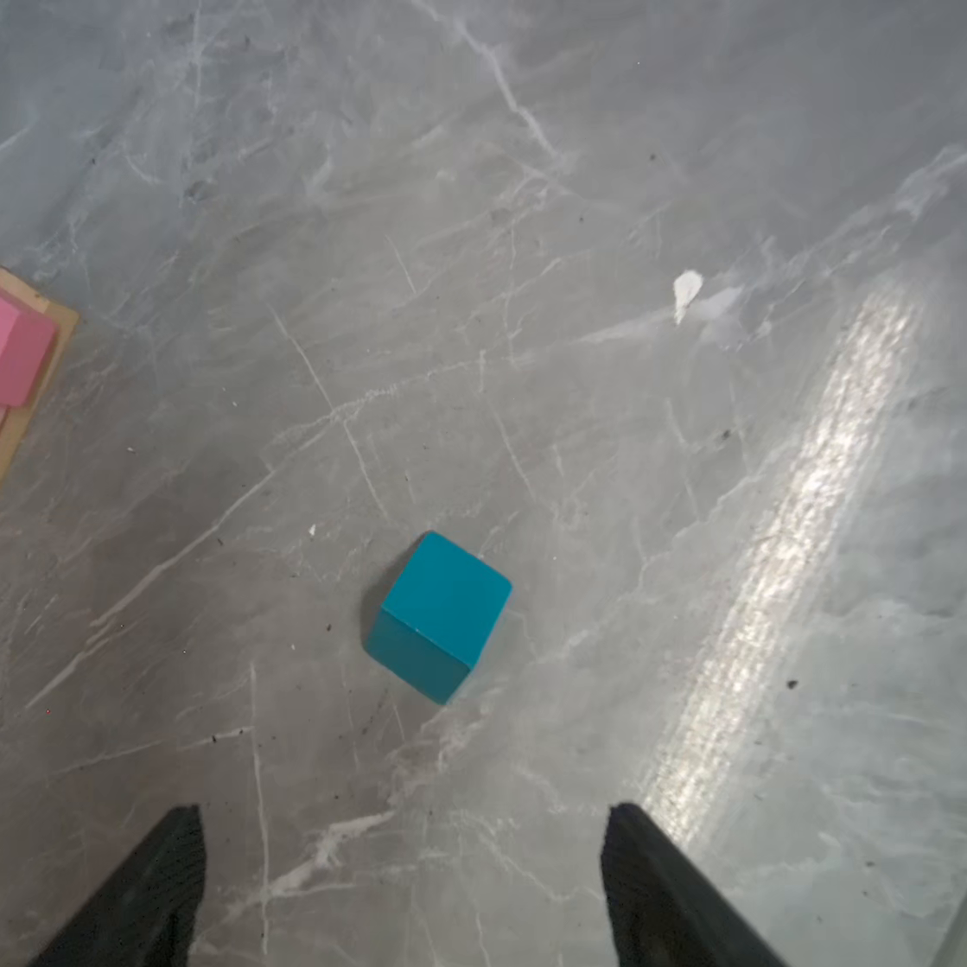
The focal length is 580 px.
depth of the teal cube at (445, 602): 16.4 centimeters
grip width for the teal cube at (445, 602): 2.9 centimeters
